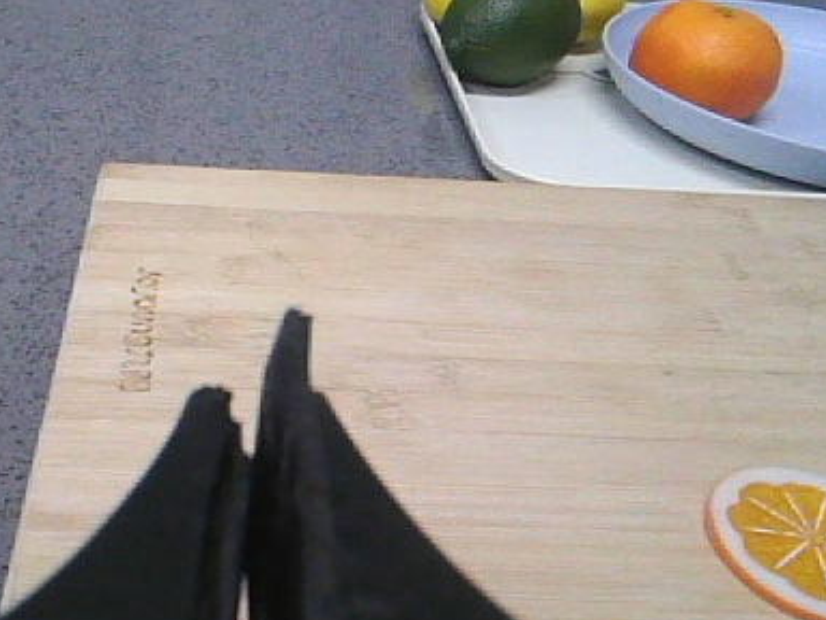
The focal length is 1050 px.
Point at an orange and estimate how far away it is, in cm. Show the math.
Location: (708, 52)
Endpoints: (646, 25), (777, 80)
Apparent size = sqrt((777 - 646)^2 + (80 - 25)^2) = 142 px
Actual size ≈ 7.0 cm
Depth = focal length * actual size / apparent size = 1050 * 7.0 / 142 = 51.8 cm
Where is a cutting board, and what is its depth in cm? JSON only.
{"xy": [551, 360], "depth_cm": 36.1}
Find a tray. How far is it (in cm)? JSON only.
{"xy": [571, 132], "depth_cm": 56.3}
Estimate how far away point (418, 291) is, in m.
0.391
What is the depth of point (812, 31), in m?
0.672
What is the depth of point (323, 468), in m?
0.099
